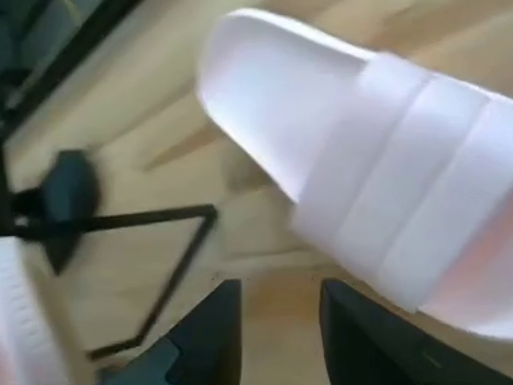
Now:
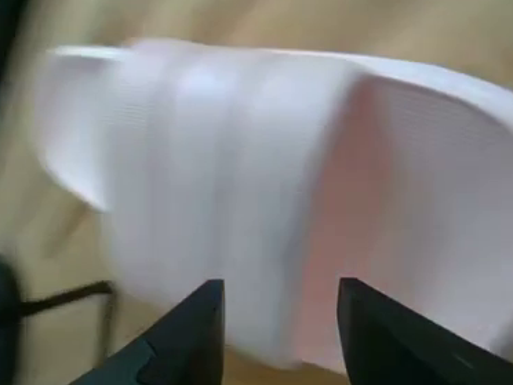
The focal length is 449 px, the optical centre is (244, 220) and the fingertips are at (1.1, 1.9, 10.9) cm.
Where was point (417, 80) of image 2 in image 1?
out of view
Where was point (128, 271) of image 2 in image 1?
[304, 224]
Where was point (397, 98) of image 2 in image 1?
out of view
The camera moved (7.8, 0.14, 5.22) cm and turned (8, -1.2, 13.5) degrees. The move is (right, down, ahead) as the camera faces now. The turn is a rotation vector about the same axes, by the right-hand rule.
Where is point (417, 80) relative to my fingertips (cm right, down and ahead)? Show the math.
Same point in image 1: out of view, so can't triangulate
Depth ~ 10.7 cm
Right of the camera = (x - centre x) * depth / focal length = (417 - 244) * 10.7 / 449 = 4.1 cm
Down from the camera = (y - centre y) * depth / focal length = (80 - 220) * 10.7 / 449 = -3.3 cm
From the fingertips = (right, down, depth) - fingertips = (4.1, -3.3, 10.7) - (1.1, 1.9, 10.9) = (3.0, -5.2, -0.2) cm
Between the fingers? no
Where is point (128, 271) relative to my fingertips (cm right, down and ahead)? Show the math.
Same point in image 1: (304, 224)
Lens distortion: small
Corrected for the turn = (304, 224) rotated by (-8, 1.2, -13.5) degrees = (321, 271)
Disparity in x = 321 - 128 = 193 px
Pixels from centre = 321 - 244 = 77 px
Depth = (focal length * move right - pixels from centre * move ahead) / disparity = (449 * 7.8 - 77 * 5.22) / 193 = (3502.2 - 401.94) / 193 = 3100.26 / 193 = 16.1 cm
Right of the camera = (x - centre x) * depth / focal length = (128 - 244) * 16.1 / 449 = -4.2 cm
Down from the camera = (y - centre y) * depth / focal length = (271 - 220) * 16.1 / 449 = 1.8 cm
From the fingertips = (right, down, depth) - fingertips = (-4.2, 1.8, 16.1) - (1.1, 1.9, 10.9) = (-5.3, -0.1, 5.2) cm
Between the fingers? no
